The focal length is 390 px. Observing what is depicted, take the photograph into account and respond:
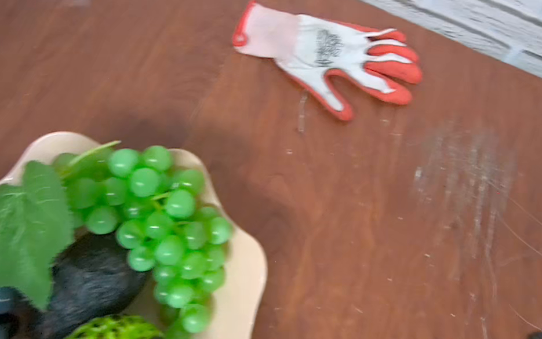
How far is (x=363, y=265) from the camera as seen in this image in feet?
1.217

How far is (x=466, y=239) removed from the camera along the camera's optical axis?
0.382 m

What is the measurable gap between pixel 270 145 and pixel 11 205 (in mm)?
212

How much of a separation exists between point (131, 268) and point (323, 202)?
173 millimetres

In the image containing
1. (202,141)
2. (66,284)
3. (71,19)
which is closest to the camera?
(66,284)

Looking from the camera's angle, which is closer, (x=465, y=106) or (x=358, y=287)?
(x=358, y=287)

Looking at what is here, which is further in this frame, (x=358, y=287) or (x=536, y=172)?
(x=536, y=172)

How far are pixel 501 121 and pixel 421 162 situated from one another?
133mm

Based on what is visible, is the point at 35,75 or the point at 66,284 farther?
the point at 35,75

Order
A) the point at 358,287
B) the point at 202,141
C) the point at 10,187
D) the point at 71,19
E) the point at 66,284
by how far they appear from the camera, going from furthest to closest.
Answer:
the point at 71,19, the point at 202,141, the point at 358,287, the point at 66,284, the point at 10,187

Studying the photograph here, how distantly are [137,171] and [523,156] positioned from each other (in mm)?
414

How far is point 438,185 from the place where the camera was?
403 millimetres

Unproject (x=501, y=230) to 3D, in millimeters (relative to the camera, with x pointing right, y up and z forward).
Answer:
(249, -63, 386)

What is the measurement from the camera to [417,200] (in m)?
0.395

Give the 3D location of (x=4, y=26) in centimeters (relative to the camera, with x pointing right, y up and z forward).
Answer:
(-26.2, 13.8, 45.6)

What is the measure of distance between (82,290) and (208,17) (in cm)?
30.2

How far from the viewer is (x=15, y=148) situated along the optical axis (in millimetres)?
407

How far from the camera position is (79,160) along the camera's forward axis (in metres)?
0.283

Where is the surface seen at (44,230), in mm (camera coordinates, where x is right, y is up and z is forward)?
(-122, -30, 255)

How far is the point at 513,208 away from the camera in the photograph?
397mm

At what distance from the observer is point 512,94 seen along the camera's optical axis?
457mm

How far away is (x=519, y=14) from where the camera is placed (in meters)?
0.417

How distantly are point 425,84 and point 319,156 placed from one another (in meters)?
0.169
